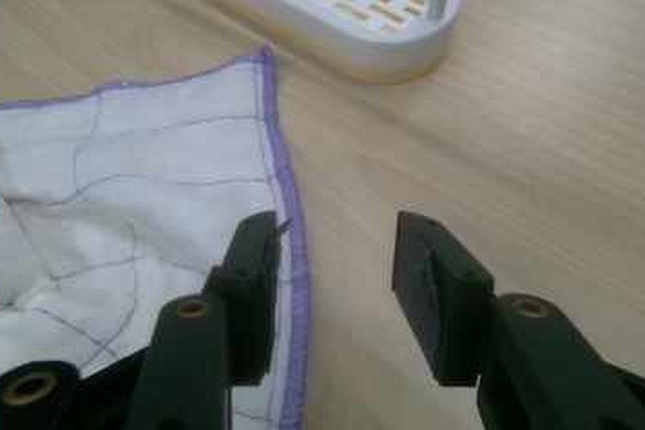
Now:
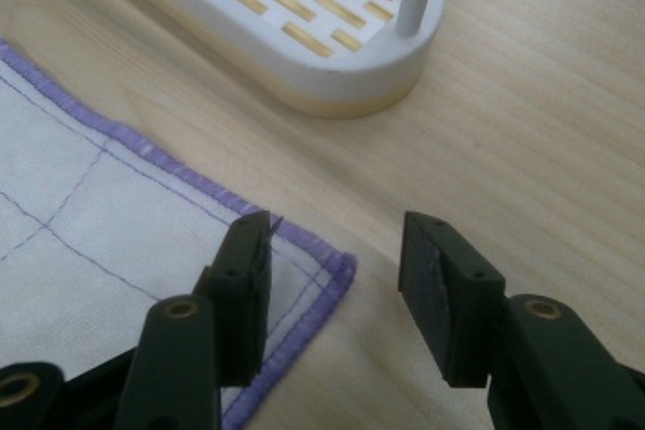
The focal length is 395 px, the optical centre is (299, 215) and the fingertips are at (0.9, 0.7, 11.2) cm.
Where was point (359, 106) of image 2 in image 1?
[402, 72]
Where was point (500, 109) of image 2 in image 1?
[508, 74]
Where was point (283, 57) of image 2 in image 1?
[343, 34]
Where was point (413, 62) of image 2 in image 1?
[441, 38]
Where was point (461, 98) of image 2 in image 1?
[476, 69]
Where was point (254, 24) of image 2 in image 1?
[316, 10]
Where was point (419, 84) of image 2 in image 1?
[445, 60]
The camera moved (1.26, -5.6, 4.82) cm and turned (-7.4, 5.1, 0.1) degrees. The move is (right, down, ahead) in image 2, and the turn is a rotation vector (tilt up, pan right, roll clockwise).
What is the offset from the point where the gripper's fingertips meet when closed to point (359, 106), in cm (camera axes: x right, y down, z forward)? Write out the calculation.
Match in image 1: (402, 72)
Lens distortion: small
Without the rotation = (402, 72) rotated by (7.4, -5.1, -0.1) degrees = (370, 14)
Disparity in y = 14 − 106 = -92 px
Pixels from centre = 14 − 215 = -201 px
Depth = (focal length × move down − pixels from centre × move ahead) ÷ disparity = (395 × (-5.6) − (-201) × 4.82) ÷ (-92) = (-2212 − (-968.82)) ÷ (-92) = -1243.18 ÷ (-92) = 13.5 cm
Right of the camera = (x − centre x) × depth ÷ focal length = (359 − 299) × 13.5 ÷ 395 = 2.1 cm
Down from the camera = (y − centre y) × depth ÷ focal length = (106 − 215) × 13.5 ÷ 395 = -3.7 cm
Offset = (right, down, depth) − fingertips = (2.1, -3.7, 13.5) − (0.9, 0.7, 11.2) = (1.2, -4.4, 2.3) cm
Between the fingers? no
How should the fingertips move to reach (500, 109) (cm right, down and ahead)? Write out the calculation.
Match in image 1: (508, 74)
Lens distortion: small
Without the rotation = (508, 74) rotated by (7.4, -5.1, -0.1) degrees = (475, 21)
Disparity in y = 21 − 109 = -88 px
Pixels from centre = 21 − 215 = -194 px
Depth = (focal length × move down − pixels from centre × move ahead) ÷ disparity = (395 × (-5.6) − (-194) × 4.82) ÷ (-88) = (-2212 − (-935.08)) ÷ (-88) = -1276.92 ÷ (-88) = 14.5 cm
Right of the camera = (x − centre x) × depth ÷ focal length = (500 − 299) × 14.5 ÷ 395 = 7.4 cm
Down from the camera = (y − centre y) × depth ÷ focal length = (109 − 215) × 14.5 ÷ 395 = -3.9 cm
Offset = (right, down, depth) − fingertips = (7.4, -3.9, 14.5) − (0.9, 0.7, 11.2) = (6.5, -4.6, 3.3) cm
Between the fingers? no
